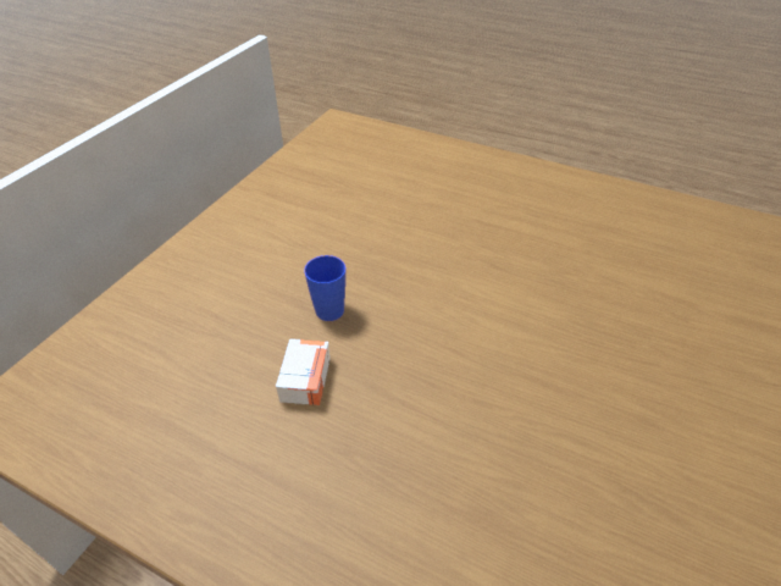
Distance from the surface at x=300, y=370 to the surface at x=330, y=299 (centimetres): 11.2
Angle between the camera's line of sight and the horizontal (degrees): 45
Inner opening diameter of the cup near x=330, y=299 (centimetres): 5.3
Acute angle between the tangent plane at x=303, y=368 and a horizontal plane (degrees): 0
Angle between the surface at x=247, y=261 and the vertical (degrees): 90
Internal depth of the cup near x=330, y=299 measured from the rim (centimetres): 7.2
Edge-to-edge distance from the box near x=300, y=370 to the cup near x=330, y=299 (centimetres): 6.1
